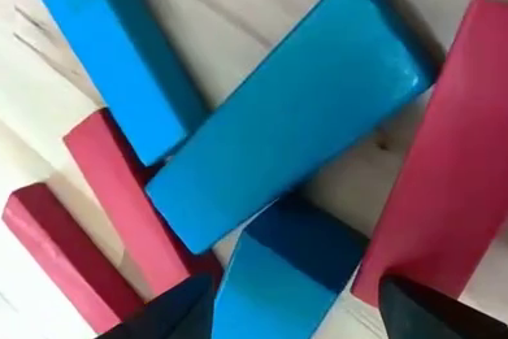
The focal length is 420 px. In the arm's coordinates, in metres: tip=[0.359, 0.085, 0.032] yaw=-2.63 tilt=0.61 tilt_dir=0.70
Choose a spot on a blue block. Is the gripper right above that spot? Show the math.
Blue block: pixel (272, 309)
Going straight down, the gripper lands at: (303, 288)
Gap right in the picture ≈ -0.008 m
Gap up in the picture ≈ -0.008 m
Picture right, in the arm's axes = (cos(yaw), sin(yaw)) = (cos(-2.63), sin(-2.63)) = (-0.872, -0.490)
Picture up, in the arm's axes = (-sin(yaw), cos(yaw)) = (0.490, -0.872)
Move = gap right × picture right + gap up × picture up = -0.008 × (-0.872, -0.490) + (-0.008) × (0.490, -0.872) = (0.003, 0.011) m
Goal = tip + move = (0.359, 0.085) + (0.003, 0.011) = (0.362, 0.096) m
Distance to move = √(0.003² + 0.011²) = 0.011 m
Lined up (within 0.02 m)? 0.011 < 0.02, so yes
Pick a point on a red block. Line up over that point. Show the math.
Red block: pixel (493, 148)
Going straight down, the gripper lands at: (303, 288)
Gap right in the picture ≈ 0.036 m
Gap up in the picture ≈ 0.041 m
Picture right, in the arm's axes = (cos(yaw), sin(yaw)) = (cos(-2.63), sin(-2.63)) = (-0.872, -0.490)
Picture up, in the arm's axes = (-sin(yaw), cos(yaw)) = (0.490, -0.872)
Move = gap right × picture right + gap up × picture up = 0.036 × (-0.872, -0.490) + 0.041 × (0.490, -0.872) = (-0.011, -0.053) m
Goal = tip + move = (0.359, 0.085) + (-0.011, -0.053) = (0.348, 0.032) m
Distance to move = √((-0.011)² + (-0.053)²) = 0.054 m
Lined up already (within 0.02 m)? 0.054 ≥ 0.02, so no
